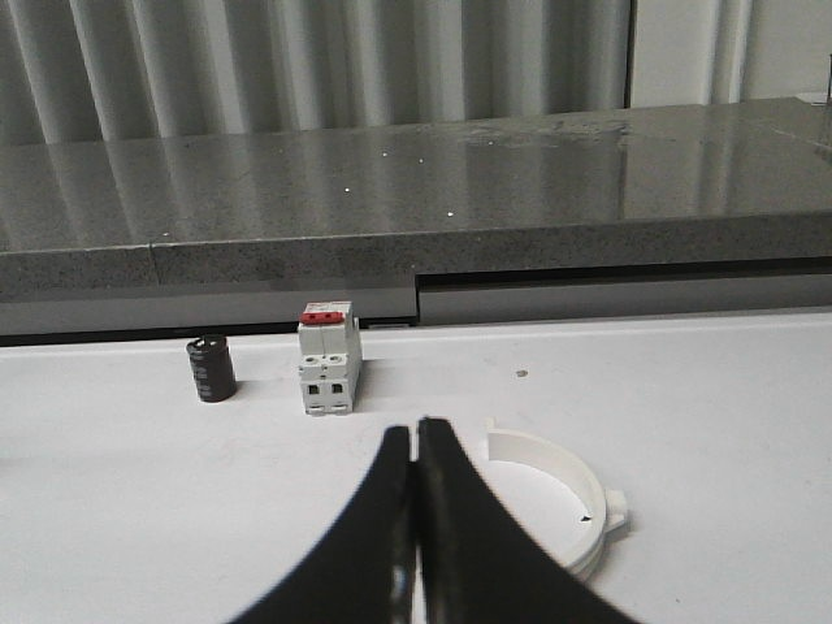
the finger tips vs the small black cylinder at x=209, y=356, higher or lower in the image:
lower
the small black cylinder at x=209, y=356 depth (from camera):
487mm
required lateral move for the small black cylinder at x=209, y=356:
left
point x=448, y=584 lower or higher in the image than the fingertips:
lower
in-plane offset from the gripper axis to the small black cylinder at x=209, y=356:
159mm left; 142mm down
